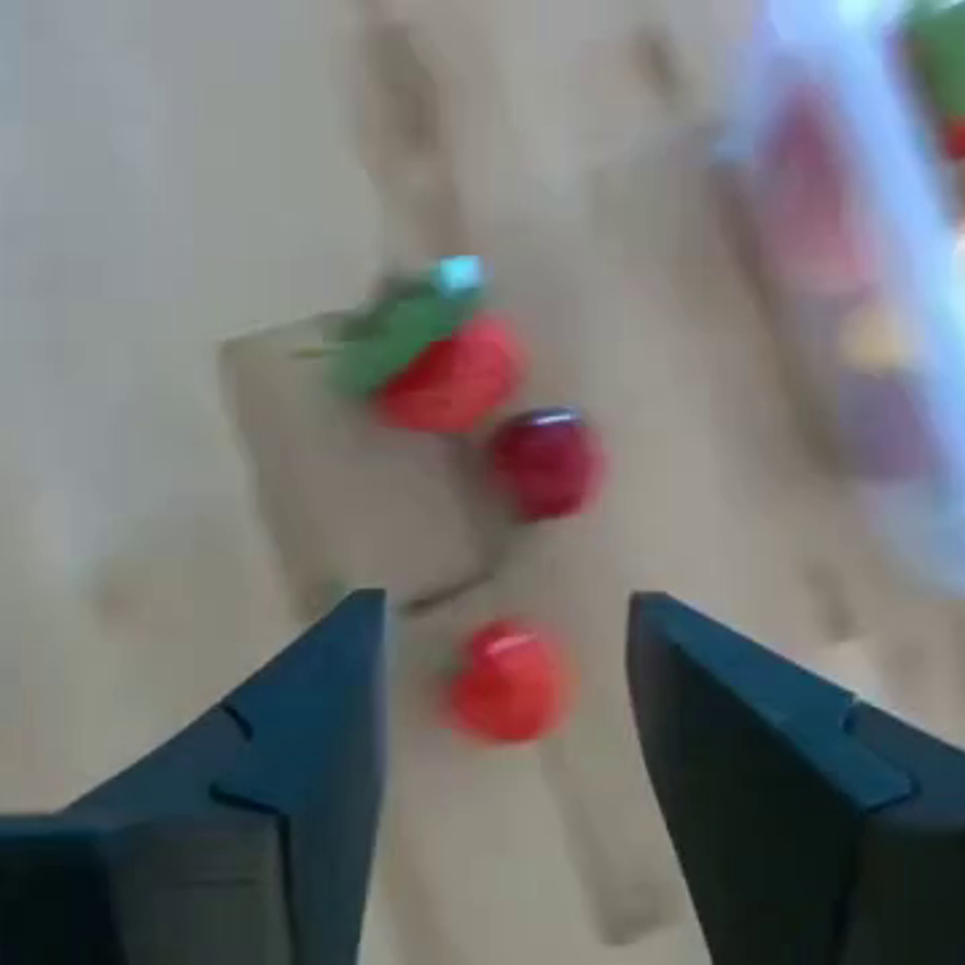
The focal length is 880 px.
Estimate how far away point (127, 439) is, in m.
0.182
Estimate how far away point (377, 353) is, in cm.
16.9
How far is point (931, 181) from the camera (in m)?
0.164
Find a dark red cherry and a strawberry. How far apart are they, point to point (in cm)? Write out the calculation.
Dark red cherry: at (547, 463), depth ≈ 18.7 cm
Strawberry: at (447, 369), depth ≈ 17.4 cm
Offset across the image ≈ 2.8 cm
Depth offset = 18.7 - 17.4 = 1.3 cm
Distance = √(offset across the image² + depth offset²) = √(2.8² + 1.3²) = 3.1 cm
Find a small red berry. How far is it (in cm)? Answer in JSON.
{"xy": [506, 681], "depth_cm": 18.8}
